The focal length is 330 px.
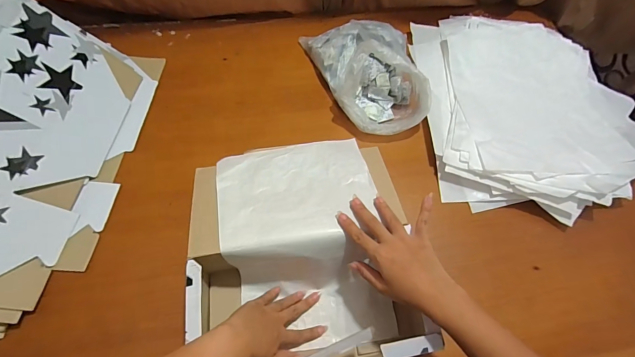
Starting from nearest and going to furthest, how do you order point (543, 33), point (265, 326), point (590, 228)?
point (265, 326) → point (590, 228) → point (543, 33)

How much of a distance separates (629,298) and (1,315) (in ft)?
2.887

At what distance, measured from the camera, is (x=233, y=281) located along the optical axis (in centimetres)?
47.1

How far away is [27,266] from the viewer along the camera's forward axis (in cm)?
45.8

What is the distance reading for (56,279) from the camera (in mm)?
471

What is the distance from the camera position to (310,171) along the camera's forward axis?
0.471 meters

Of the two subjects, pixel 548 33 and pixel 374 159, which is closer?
pixel 374 159

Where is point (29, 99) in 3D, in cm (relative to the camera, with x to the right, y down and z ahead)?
(-41.3, -11.3, 47.9)

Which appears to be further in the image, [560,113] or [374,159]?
[560,113]

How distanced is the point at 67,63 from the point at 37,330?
393 millimetres

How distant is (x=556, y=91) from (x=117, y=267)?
81.5cm

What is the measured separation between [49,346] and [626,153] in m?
0.922

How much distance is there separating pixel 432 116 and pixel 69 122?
0.606 m

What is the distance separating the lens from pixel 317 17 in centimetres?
72.7

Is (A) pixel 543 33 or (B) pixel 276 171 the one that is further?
(A) pixel 543 33

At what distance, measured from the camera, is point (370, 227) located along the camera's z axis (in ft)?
1.298

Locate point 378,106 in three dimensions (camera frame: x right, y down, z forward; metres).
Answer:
(0.115, -0.134, 0.609)

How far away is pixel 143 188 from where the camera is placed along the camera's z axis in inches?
21.19

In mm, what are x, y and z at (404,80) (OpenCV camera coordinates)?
(167, -186, 618)

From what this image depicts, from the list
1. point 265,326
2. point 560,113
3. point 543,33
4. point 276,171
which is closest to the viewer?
point 265,326

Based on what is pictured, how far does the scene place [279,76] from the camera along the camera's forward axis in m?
0.655

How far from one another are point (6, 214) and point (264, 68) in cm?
46.3

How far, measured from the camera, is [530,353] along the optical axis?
0.303m
